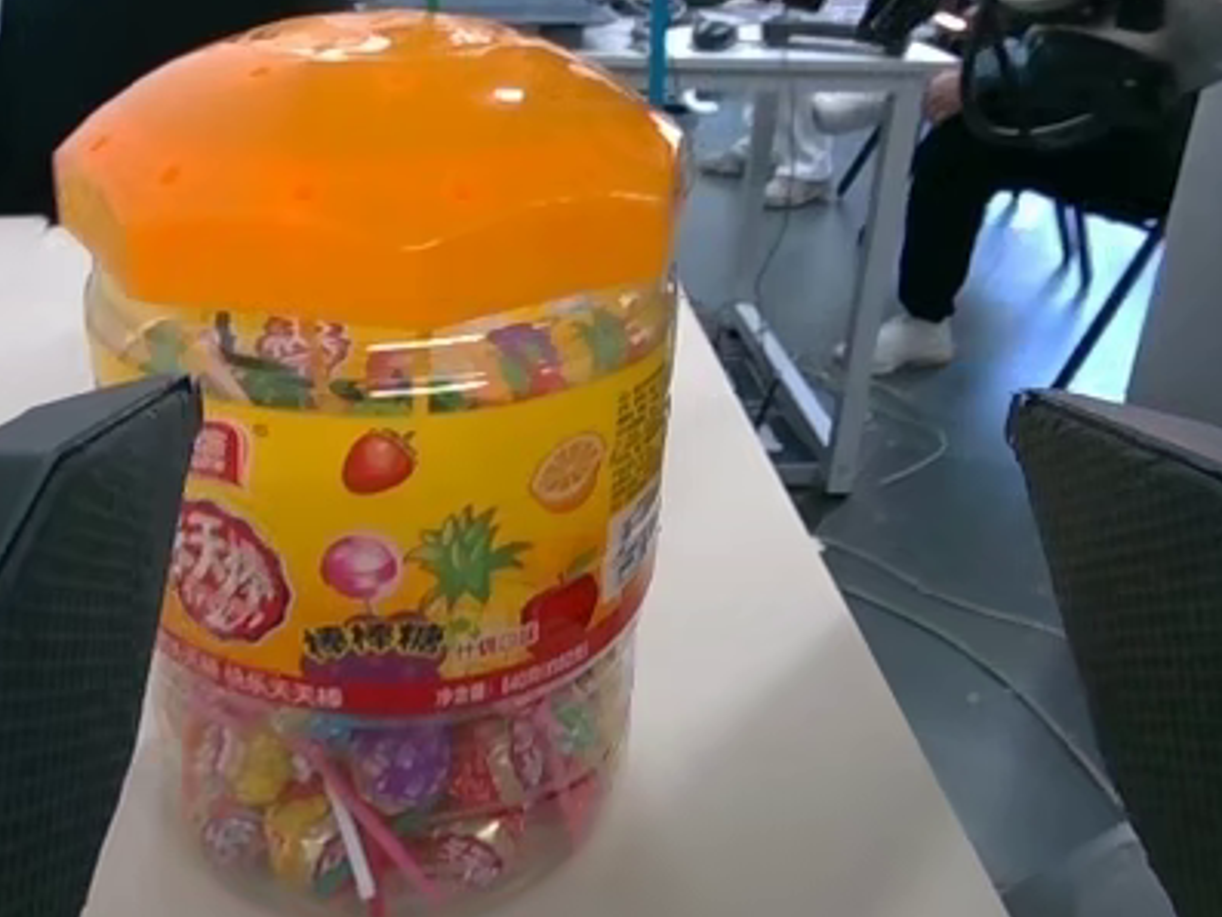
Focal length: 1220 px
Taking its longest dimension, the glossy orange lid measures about 12.5 centimetres.
